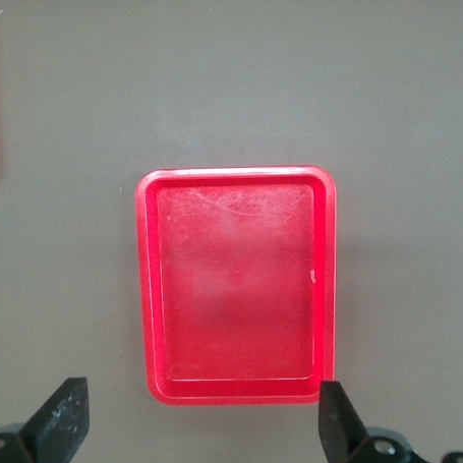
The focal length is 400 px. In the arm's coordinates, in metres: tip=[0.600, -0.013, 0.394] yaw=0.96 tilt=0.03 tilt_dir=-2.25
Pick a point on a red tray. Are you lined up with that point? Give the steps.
Red tray: pixel (236, 241)
Going straight down, the gripper lands at: (232, 255)
Offset right in the picture ≈ 0.006 m
Offset up in the picture ≈ 0.020 m
Picture right, in the arm's axes = (cos(yaw), sin(yaw)) = (cos(0.96), sin(0.96)) = (0.574, 0.819)
Picture up, in the arm's axes = (-sin(yaw), cos(yaw)) = (-0.819, 0.574)
Move = offset right * picture right + offset up * picture up = 0.006 * (0.574, 0.819) + 0.020 * (-0.819, 0.574) = (-0.013, 0.016) m
Goal = tip + move = (0.600, -0.013) + (-0.013, 0.016) = (0.587, 0.003) m
Length of the move = sqrt((-0.013)^2 + 0.016^2) = 0.021 m
Lined up (within 0.02 m)? 0.021 >= 0.02, so no
